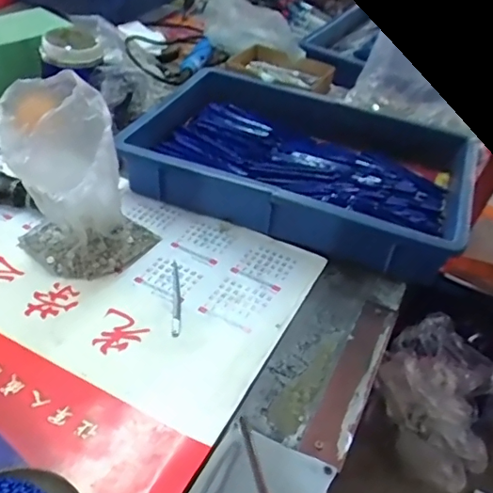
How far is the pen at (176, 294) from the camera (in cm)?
56.1
